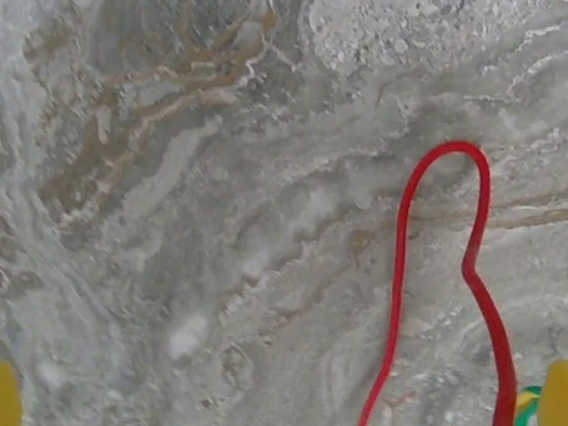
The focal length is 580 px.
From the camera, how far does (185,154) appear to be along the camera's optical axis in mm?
218

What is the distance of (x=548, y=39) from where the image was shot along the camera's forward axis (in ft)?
0.486

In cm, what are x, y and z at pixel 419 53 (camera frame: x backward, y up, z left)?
(-16.5, 4.6, -3.9)

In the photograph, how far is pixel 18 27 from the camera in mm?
237

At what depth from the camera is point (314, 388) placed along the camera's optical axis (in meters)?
0.229

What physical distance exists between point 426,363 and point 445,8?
0.116 metres

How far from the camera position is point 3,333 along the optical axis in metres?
0.327

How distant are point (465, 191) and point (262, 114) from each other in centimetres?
7.1

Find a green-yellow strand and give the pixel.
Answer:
(524, 419)

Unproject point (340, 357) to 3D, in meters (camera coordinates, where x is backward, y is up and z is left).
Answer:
(-0.218, -0.053, -0.021)

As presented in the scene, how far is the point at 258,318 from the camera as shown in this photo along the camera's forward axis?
0.756 ft

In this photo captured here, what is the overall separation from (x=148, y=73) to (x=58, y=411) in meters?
0.214

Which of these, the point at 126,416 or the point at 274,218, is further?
the point at 126,416

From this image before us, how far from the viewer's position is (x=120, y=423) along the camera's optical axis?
0.990 feet

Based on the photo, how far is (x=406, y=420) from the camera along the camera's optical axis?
214 millimetres

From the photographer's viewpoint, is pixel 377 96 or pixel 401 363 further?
pixel 401 363

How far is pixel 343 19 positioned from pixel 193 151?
77mm

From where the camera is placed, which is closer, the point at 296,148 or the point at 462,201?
the point at 462,201
